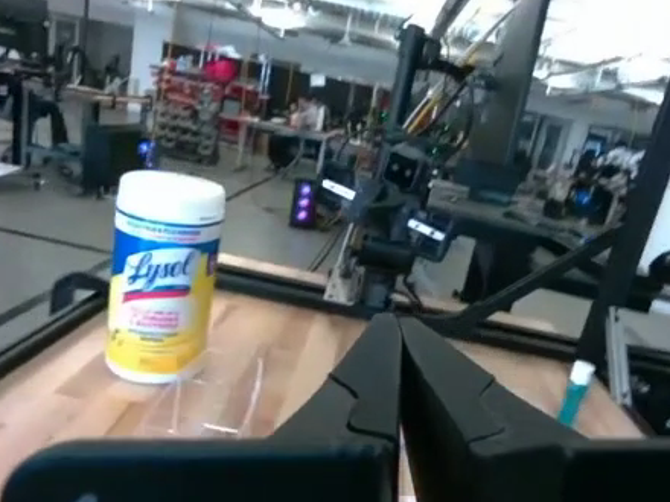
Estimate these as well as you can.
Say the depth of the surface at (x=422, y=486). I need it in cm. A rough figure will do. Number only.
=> 8
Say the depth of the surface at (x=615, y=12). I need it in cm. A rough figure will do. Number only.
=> 424
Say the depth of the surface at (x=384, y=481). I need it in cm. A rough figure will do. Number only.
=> 4
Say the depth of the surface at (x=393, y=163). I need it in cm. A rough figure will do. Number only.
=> 64
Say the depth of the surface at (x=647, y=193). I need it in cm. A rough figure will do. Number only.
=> 70
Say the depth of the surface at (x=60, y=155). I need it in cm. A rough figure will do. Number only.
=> 436
